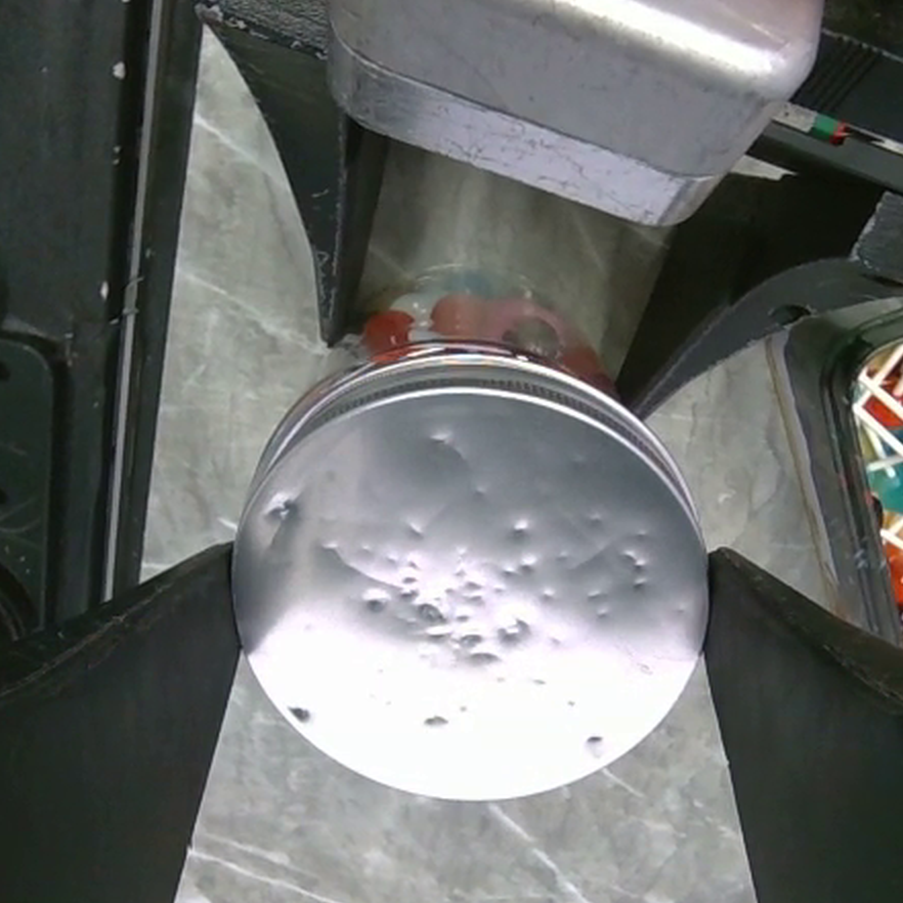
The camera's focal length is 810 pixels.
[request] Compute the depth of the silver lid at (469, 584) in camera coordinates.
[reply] About 13.5 centimeters from the camera.
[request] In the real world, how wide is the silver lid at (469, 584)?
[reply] That'd be about 8.0 centimeters.
